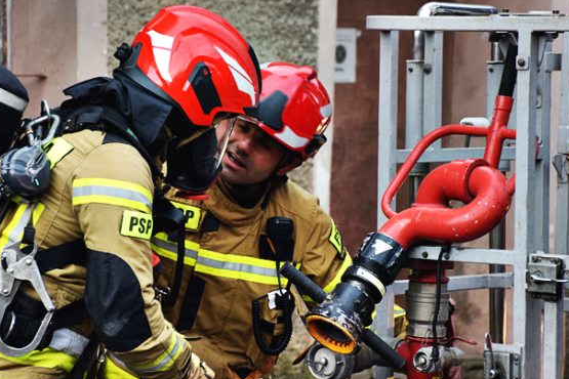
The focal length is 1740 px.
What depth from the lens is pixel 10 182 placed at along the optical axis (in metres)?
4.07

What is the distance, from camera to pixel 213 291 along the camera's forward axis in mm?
5427

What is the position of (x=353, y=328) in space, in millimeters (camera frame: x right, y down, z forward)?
(180, 364, 4561)

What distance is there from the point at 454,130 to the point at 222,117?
34.8 inches

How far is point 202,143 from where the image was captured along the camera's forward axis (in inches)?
187

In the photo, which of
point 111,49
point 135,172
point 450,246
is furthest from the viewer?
point 111,49

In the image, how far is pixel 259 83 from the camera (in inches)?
195

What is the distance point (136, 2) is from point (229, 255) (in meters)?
3.52

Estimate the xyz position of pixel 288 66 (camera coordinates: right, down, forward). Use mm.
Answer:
(13, -404, 5694)

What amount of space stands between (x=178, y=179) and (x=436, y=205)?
2.51 feet

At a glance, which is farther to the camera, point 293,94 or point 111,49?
point 111,49

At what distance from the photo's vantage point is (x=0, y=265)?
4159 millimetres

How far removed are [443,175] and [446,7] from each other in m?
0.59

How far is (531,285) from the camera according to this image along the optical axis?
476 centimetres

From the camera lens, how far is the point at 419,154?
520cm

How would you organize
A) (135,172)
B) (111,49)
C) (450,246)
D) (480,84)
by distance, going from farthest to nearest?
(480,84), (111,49), (450,246), (135,172)

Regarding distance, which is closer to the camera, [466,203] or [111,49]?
[466,203]

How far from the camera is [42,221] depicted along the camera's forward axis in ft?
13.9

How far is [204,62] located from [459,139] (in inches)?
247

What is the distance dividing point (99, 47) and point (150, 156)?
13.8ft

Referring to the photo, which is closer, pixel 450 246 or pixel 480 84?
pixel 450 246

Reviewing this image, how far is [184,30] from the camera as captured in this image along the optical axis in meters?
4.67

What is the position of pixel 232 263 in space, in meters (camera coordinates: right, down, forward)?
(-0.16, 0.23, 5.44)
